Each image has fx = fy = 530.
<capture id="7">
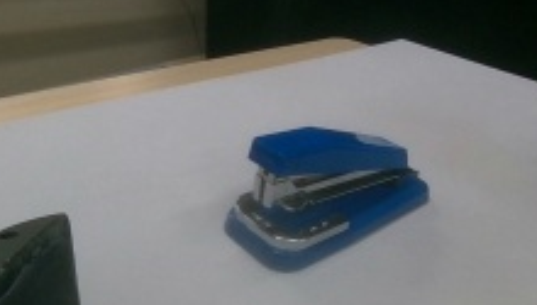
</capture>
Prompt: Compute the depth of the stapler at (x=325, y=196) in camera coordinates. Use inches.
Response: 11.4 inches or so.

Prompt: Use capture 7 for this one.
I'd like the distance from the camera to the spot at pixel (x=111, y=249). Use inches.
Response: Depth: 10.7 inches.

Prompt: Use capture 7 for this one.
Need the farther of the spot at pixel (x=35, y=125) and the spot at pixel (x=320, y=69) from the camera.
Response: The spot at pixel (x=320, y=69).

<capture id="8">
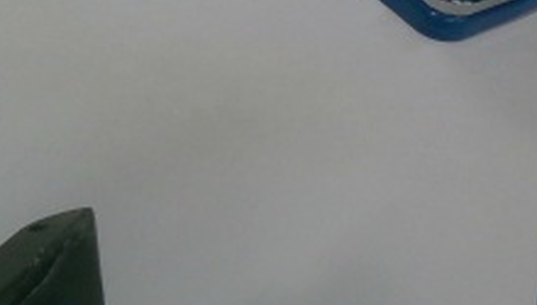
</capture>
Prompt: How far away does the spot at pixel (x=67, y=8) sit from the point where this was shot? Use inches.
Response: Looks like 8.9 inches.

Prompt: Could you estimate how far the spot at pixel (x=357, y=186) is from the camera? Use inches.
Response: About 7.0 inches.

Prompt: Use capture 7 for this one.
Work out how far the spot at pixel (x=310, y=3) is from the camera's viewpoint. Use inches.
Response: I'd estimate 49.9 inches.

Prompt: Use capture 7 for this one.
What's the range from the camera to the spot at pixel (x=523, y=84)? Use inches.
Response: The camera is 23.2 inches from the spot at pixel (x=523, y=84).

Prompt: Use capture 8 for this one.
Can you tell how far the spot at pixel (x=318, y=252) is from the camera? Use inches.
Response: It's about 6.3 inches away.

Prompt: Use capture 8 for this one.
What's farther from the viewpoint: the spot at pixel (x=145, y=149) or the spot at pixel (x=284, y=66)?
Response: The spot at pixel (x=284, y=66) is the farther one.

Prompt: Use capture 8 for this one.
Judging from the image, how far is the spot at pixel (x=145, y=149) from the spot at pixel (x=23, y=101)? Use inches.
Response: ~1.9 inches

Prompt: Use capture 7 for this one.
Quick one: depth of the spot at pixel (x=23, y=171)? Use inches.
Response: 13.1 inches.

